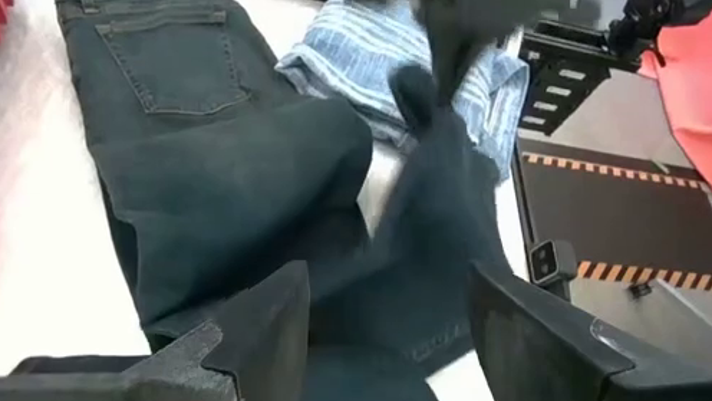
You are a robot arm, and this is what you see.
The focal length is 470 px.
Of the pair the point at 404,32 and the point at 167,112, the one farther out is the point at 404,32.
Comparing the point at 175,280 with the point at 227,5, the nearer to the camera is the point at 175,280.
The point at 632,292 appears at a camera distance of 182 cm.
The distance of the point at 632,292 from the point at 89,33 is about 197 cm.
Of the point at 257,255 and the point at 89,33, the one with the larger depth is the point at 89,33.
